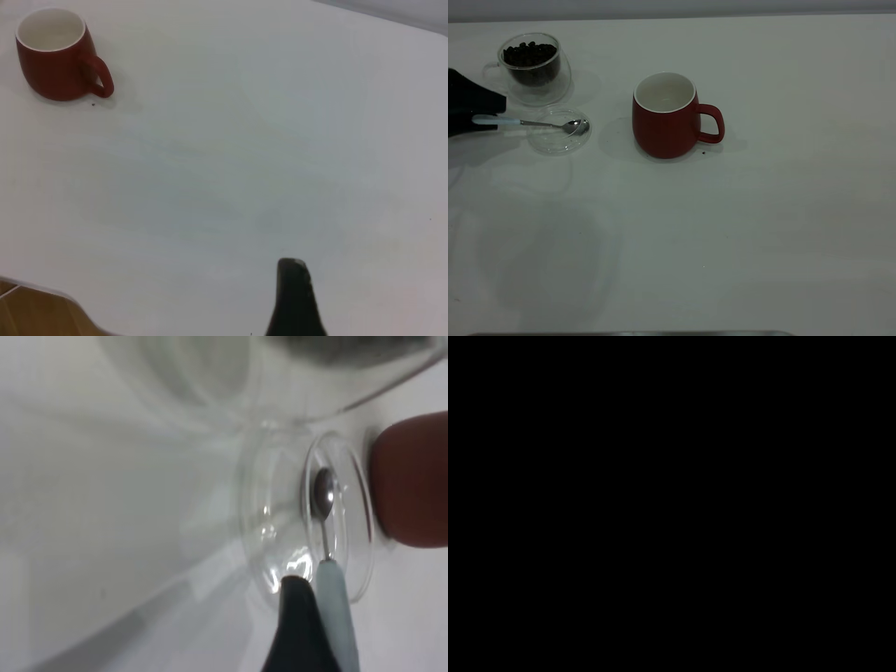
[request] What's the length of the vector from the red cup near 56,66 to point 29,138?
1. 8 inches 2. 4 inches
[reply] 2. 4 inches
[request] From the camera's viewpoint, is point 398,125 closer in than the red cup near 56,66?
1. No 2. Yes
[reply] 1. No
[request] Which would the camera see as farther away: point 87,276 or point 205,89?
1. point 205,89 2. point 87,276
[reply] 1. point 205,89
